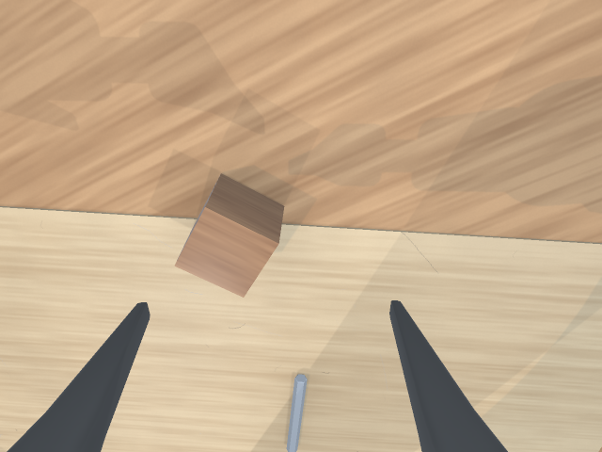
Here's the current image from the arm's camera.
Q1. Which way should I jog the tool to line it up with the cube at (x=232, y=236), left or right?
A1. Left.

Q2. How much further along its pointing direction must the tool tip go to reach the level of the driver bit at (x=296, y=412)? I need it in millimetres.
A2. About 82 mm.

Q3. Left/right offset of pixel (x=169, y=404) with respect to the end effector? I need it in millimetres.
A3. 85 mm left.

Q4. How much does the wrist need to advance for the fingertips to be even with the cube at (x=232, y=236)? I need it in millimetres.
A4. About 59 mm.

Q5. How far apart sideways are the gripper tips and the driver bit at (x=296, y=412), and in what direction? I need it in millimetres.
A5. 8 mm right.

